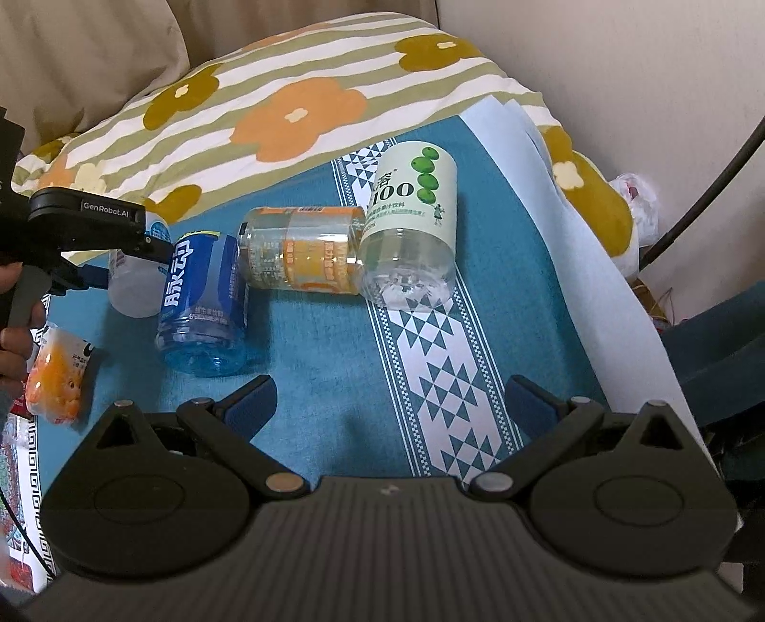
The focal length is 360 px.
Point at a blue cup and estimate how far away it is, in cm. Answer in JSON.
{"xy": [204, 296], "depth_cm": 19.6}
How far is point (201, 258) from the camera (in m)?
0.21
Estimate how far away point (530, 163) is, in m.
0.25
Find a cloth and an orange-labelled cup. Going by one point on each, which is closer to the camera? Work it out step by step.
Cloth: at (325, 344), depth ~ 23.6 cm
Orange-labelled cup: at (302, 257), depth ~ 20.7 cm
Depths: 20.7 < 23.6
Closer: orange-labelled cup
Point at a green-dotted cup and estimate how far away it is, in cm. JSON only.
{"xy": [410, 224], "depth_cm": 19.5}
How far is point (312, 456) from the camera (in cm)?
20.5
